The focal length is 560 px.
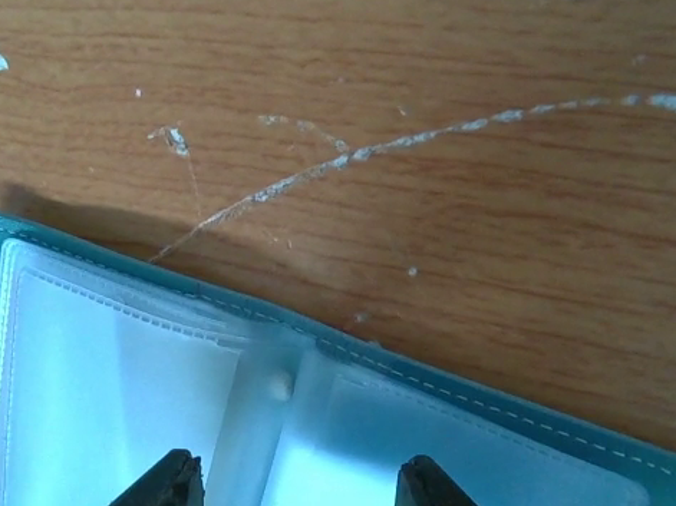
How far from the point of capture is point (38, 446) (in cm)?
12.0

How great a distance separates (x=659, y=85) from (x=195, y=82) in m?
0.08

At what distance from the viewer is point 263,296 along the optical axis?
11.5cm

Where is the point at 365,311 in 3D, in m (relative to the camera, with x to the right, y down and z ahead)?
(0.005, 0.012, 0.110)

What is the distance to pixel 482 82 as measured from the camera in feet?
0.32

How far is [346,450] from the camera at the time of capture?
0.10 metres

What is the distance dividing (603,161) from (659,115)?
0.01 meters

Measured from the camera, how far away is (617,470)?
9.4cm

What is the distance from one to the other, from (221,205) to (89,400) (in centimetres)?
4.9

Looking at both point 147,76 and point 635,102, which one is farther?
point 147,76

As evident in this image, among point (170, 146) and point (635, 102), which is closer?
point (635, 102)

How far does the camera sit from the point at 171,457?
0.269 ft

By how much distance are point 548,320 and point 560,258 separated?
0.01 meters

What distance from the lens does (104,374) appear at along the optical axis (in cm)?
10.9

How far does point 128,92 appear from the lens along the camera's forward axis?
116 millimetres

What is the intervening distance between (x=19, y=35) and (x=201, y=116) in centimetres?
4.8

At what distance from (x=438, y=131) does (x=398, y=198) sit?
14 millimetres

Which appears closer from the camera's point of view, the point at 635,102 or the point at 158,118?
the point at 635,102

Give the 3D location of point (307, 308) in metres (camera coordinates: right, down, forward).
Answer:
(-0.006, 0.011, 0.113)

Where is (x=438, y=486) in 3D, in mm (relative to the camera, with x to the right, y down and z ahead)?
(14, 32, 77)

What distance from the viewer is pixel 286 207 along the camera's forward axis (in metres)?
0.11
